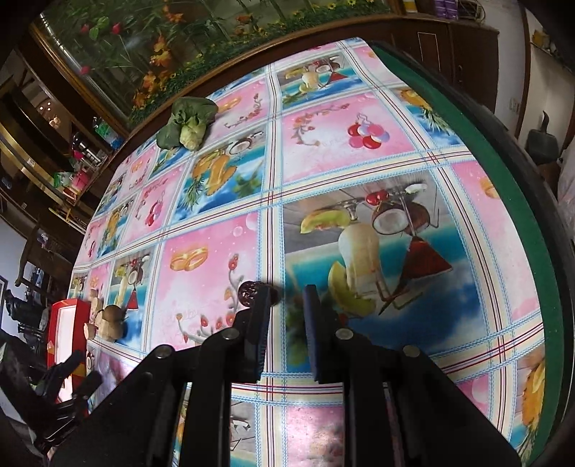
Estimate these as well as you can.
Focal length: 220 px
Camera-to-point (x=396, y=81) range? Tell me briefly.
The camera depth at point (x=396, y=81) is 21.3 cm.

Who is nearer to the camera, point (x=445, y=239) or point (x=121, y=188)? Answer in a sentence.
In the comparison between point (x=445, y=239) and point (x=121, y=188), the closer to the camera is point (x=445, y=239).

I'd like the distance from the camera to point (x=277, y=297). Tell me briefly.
By my estimate, point (x=277, y=297) is 14.4 cm from the camera.

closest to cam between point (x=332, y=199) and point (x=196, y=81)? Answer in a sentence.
Point (x=332, y=199) and point (x=196, y=81) differ in depth, and the closer of them is point (x=332, y=199).

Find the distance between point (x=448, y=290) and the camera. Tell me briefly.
Point (x=448, y=290) has a depth from the camera of 10.0 cm.

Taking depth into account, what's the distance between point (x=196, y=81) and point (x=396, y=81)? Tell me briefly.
As the crow flies, point (x=196, y=81) to point (x=396, y=81) is 110.5 cm.

